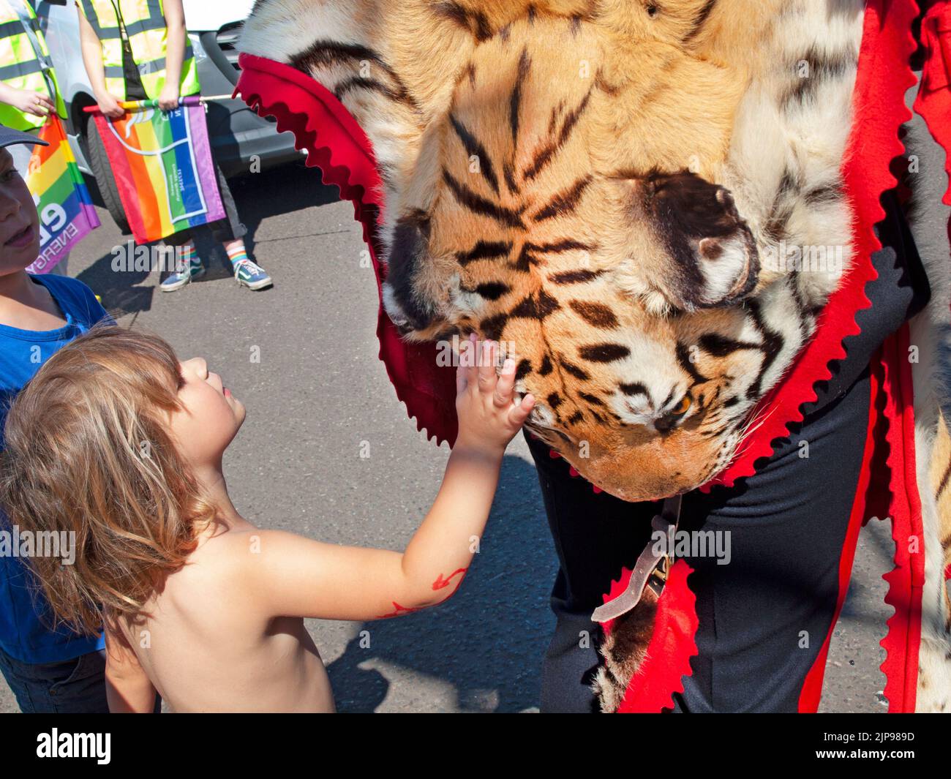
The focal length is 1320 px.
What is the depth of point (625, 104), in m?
1.22
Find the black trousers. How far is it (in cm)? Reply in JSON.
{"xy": [758, 535], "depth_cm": 149.3}
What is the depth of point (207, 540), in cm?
155.8
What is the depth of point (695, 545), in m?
1.52
